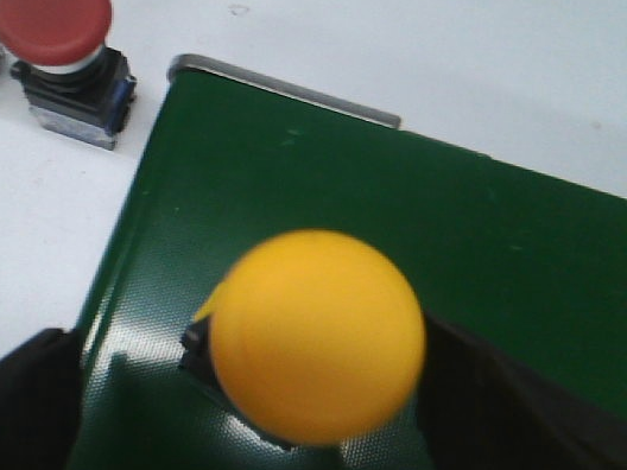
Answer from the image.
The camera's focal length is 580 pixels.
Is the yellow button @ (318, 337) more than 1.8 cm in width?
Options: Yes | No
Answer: Yes
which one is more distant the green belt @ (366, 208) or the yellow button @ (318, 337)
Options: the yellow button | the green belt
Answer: the green belt
